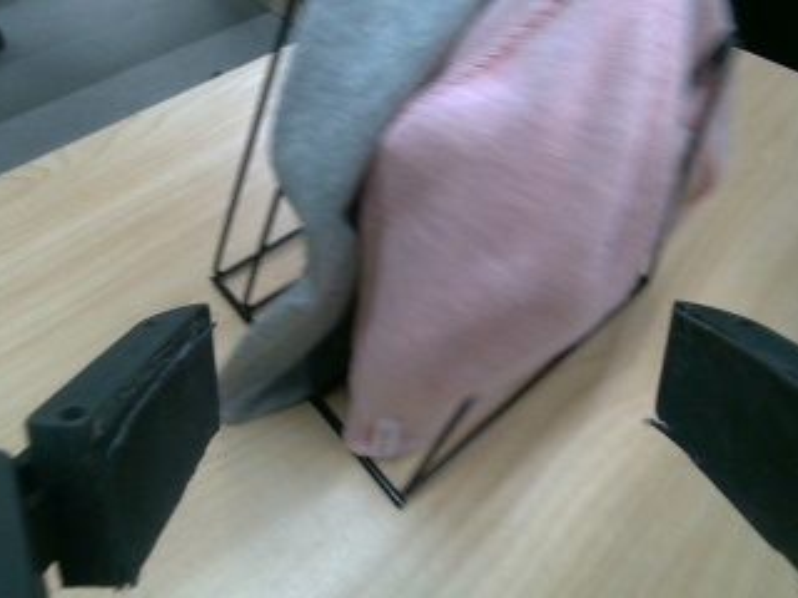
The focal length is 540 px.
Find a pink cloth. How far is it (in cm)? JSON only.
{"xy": [517, 195], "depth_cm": 13.4}
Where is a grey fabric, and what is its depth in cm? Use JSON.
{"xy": [372, 43], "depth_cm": 14.7}
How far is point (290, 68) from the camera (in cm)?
15.6
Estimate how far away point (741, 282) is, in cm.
31.0
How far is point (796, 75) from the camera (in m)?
0.44
